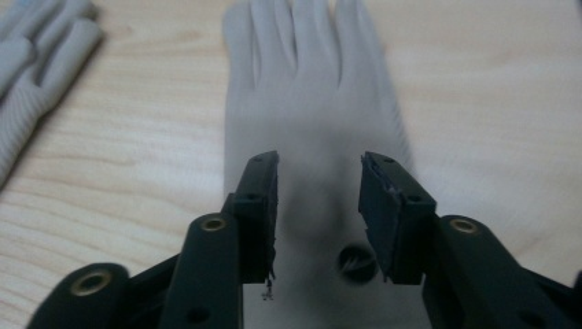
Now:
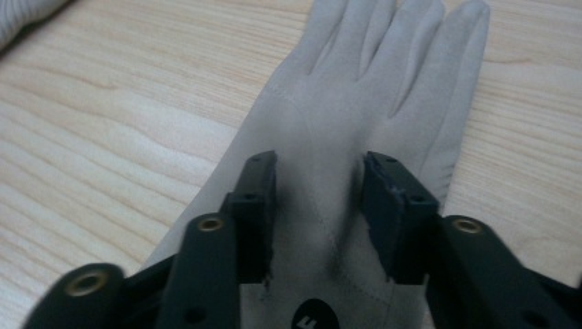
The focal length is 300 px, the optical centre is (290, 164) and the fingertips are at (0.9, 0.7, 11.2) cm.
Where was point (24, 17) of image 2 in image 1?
[36, 111]
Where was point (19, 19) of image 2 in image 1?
[34, 115]
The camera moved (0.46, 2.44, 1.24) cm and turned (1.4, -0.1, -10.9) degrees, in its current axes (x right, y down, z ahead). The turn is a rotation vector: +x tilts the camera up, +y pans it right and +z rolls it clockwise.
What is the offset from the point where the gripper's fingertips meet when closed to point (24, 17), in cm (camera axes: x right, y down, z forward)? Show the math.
In image 1: (36, 111)
Lens distortion: small
Corrected for the turn = (36, 111) rotated by (-1.4, 0.1, 10.9) degrees = (52, 72)
Shift in y = 72 − 17 = 55 px
Pixels from centre = 72 − 164 = -92 px
Depth = (focal length × move down − pixels from centre × move ahead) / shift = (300 × 2.44 − (-92) × 1.24) / 55 = (732 − (-114.08)) / 55 = 846.08 / 55 = 15.4 cm
Right of the camera ≈ -13.8 cm
Down from the camera ≈ -7.6 cm
Offset = (right, down, depth) − fingertips = (-13.8, -7.6, 15.4) − (0.9, 0.7, 11.2) = (-14.7, -8.3, 4.2) cm
Between the fingers? no
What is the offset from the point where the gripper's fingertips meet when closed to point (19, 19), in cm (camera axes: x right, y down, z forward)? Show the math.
In image 1: (34, 115)
Lens distortion: small
Corrected for the turn = (34, 115) rotated by (-1.4, 0.1, 10.9) degrees = (49, 75)
Shift in y = 75 − 19 = 56 px
Pixels from centre = 75 − 164 = -89 px
Depth = (focal length × move down − pixels from centre × move ahead) / shift = (300 × 2.44 − (-89) × 1.24) / 56 = (732 − (-110.36)) / 56 = 842.36 / 56 = 15.0 cm
Right of the camera = (x − centre x) × depth / focal length = (19 − 290) × 15.0 / 300 = -13.6 cm
Down from the camera = (y − centre y) × depth / focal length = (19 − 164) × 15.0 / 300 = -7.2 cm
Offset = (right, down, depth) − fingertips = (-13.6, -7.2, 15.0) − (0.9, 0.7, 11.2) = (-14.5, -7.9, 3.8) cm
Between the fingers? no
